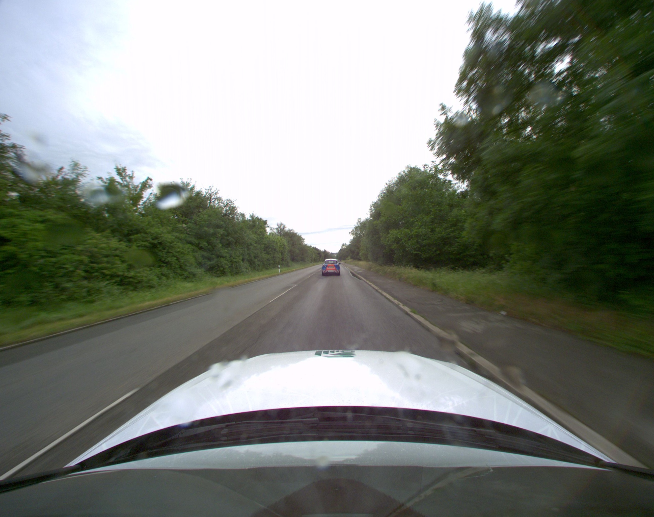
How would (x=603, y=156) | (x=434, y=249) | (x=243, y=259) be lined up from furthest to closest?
1. (x=243, y=259)
2. (x=434, y=249)
3. (x=603, y=156)

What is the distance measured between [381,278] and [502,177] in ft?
42.1

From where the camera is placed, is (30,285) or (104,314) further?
(30,285)

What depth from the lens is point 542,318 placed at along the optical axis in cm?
456

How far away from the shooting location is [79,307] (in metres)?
8.76

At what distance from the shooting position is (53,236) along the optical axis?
9502 millimetres

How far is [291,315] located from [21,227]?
449 inches

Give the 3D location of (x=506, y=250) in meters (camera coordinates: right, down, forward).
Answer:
(5.39, -0.19, 7.56)

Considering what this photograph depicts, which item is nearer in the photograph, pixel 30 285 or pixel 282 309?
pixel 282 309

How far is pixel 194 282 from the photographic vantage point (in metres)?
17.4

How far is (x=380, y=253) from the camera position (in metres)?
28.1

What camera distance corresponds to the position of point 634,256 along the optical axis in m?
3.65

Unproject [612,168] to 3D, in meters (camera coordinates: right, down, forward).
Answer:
(3.81, -1.18, 3.31)

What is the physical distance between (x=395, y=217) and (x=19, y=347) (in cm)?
1837

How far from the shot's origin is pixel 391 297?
881 centimetres

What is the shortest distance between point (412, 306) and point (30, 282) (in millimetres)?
13154

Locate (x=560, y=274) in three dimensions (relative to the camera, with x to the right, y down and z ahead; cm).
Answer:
(456, 34, 488)

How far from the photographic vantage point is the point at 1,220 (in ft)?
28.5

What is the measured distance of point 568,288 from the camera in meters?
4.75

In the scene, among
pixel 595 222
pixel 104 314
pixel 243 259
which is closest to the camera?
pixel 595 222

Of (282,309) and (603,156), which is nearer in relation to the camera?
(603,156)

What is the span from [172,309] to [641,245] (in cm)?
1160

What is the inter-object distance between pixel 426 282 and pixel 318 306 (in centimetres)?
597
